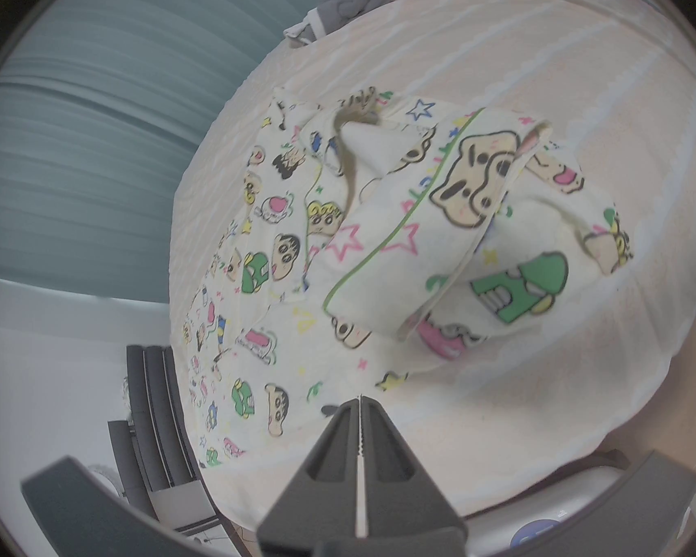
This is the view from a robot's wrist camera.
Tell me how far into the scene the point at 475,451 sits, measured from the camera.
Its depth is about 8.8 cm.
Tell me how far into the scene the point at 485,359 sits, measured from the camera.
Its depth is about 9.6 cm.
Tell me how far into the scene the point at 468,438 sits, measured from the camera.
Its depth is about 9.3 cm.
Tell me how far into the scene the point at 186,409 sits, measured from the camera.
Its depth is about 38.8 cm.
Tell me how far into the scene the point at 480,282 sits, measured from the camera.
Its depth is about 8.5 cm.
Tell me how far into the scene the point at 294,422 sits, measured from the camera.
Its depth is about 14.9 cm.
